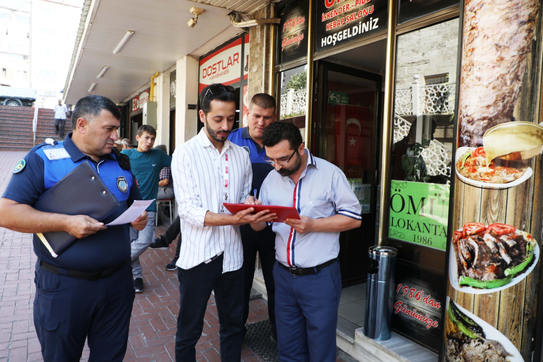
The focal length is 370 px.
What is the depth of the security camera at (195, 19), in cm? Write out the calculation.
Endpoints: (200, 8), (189, 26)
True span ~ 30.1 cm
Span in the image = sqrt((200 - 189)**2 + (26 - 8)**2) = 21 px
Distance from the camera = focal length * true span / span in the image = 370 * 30.1 / 21 = 530.3 cm
